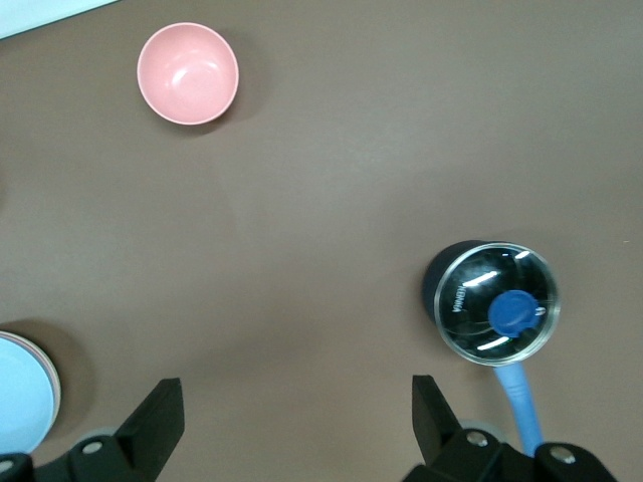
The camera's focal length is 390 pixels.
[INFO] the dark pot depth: 48.4 centimetres.
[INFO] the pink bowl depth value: 56.4 centimetres.
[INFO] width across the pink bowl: 13.7 centimetres.
